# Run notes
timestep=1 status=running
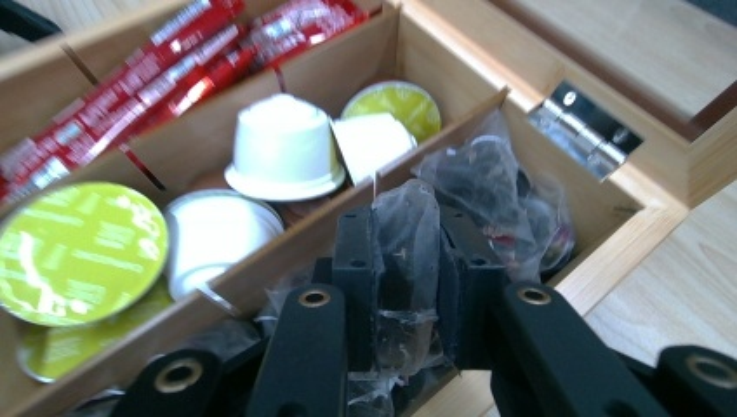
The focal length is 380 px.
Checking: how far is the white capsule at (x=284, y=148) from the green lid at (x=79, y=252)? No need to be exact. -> 8 centimetres
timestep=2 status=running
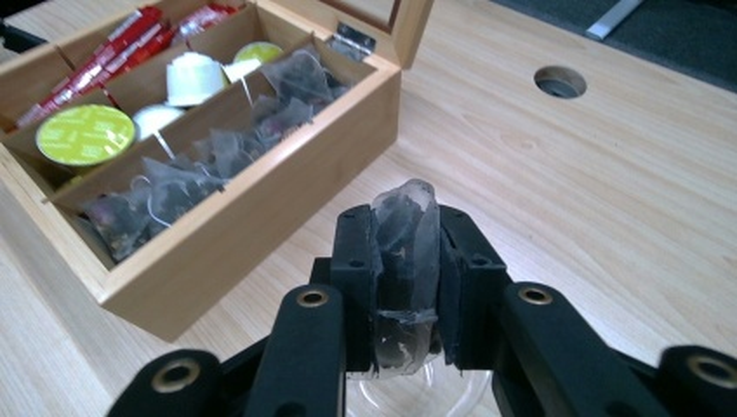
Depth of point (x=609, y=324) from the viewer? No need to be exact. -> 24 centimetres
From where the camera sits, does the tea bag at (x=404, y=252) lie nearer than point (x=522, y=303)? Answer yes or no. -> No
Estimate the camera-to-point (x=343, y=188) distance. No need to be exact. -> 30 centimetres
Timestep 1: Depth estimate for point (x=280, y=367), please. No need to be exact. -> 5 centimetres
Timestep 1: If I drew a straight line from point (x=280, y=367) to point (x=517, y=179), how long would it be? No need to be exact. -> 13 centimetres
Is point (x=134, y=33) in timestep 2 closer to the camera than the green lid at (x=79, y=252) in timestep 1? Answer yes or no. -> No
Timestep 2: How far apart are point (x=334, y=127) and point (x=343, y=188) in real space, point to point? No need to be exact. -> 7 centimetres
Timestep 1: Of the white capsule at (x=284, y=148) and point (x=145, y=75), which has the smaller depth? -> The white capsule at (x=284, y=148)
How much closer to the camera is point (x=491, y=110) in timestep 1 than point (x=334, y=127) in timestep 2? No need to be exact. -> 9 centimetres
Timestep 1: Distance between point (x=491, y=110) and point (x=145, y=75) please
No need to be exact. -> 16 centimetres
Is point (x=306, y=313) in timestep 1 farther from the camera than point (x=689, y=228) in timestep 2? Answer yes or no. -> No
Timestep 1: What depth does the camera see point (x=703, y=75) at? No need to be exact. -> 26 centimetres
